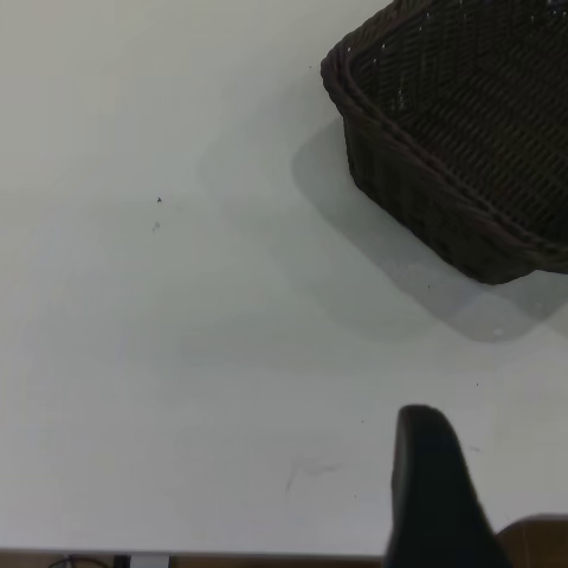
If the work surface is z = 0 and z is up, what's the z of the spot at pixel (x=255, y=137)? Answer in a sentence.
Measured up from the work surface, the spot at pixel (x=255, y=137) is at 0.0 centimetres.
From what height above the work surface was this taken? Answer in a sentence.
The lens's height over the work surface is 42.2 centimetres.
